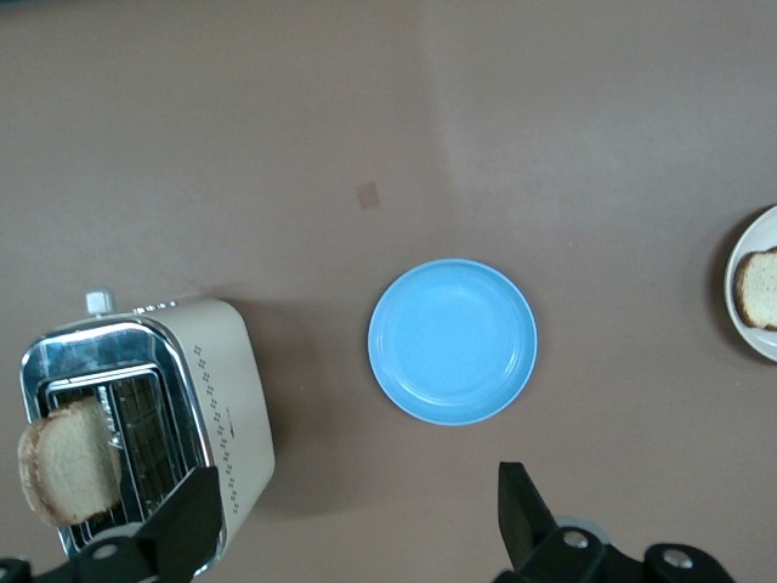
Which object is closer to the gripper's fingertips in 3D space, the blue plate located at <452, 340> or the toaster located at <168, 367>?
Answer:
toaster
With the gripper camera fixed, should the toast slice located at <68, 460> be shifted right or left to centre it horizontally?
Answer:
right
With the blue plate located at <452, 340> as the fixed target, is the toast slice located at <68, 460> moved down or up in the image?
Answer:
up
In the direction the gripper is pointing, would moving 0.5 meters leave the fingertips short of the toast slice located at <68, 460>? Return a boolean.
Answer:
False
